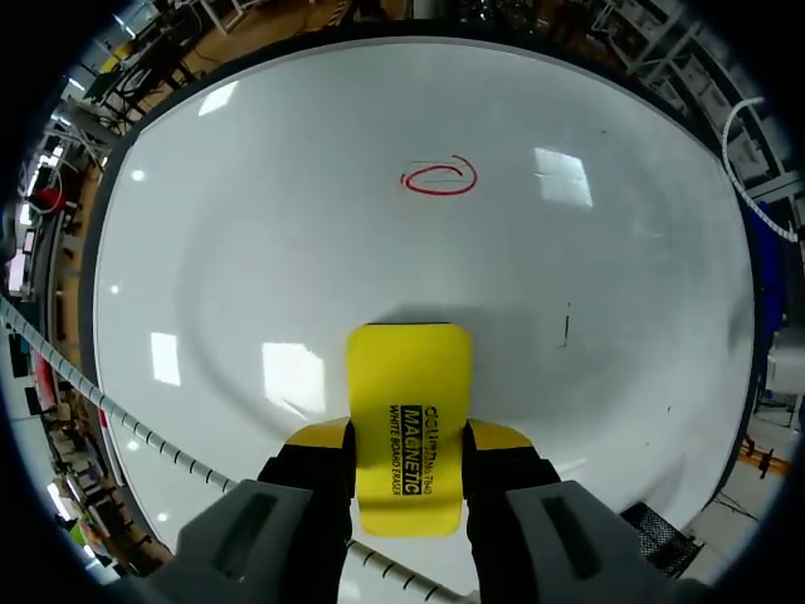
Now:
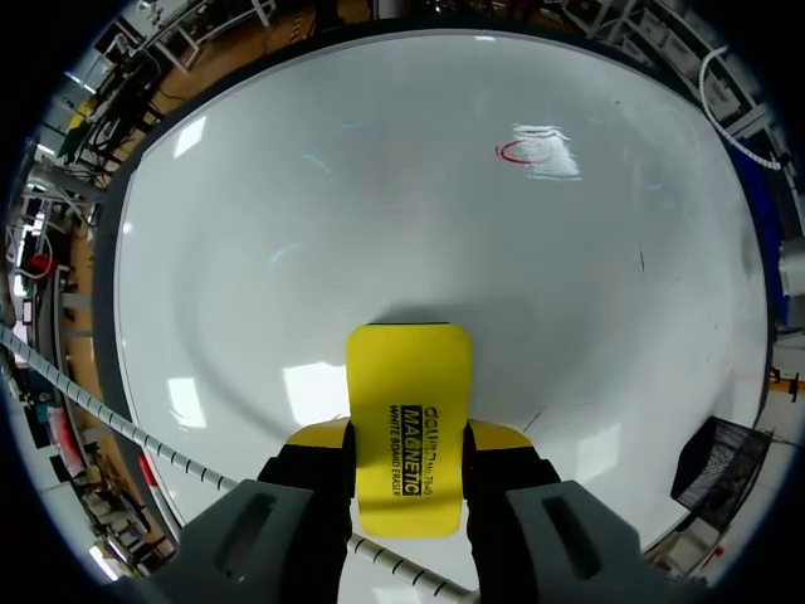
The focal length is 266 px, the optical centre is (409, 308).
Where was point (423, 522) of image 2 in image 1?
moved
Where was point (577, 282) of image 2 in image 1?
hidden
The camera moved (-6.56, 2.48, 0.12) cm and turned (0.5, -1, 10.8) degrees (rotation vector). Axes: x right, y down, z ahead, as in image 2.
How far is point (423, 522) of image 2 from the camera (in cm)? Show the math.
Match in image 1: it moved, so can't triangulate
Estimated depth ≈ 9.0 cm
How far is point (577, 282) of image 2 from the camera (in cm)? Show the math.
Match in image 1: hidden, so can't triangulate
Estimated depth ≈ 12.4 cm
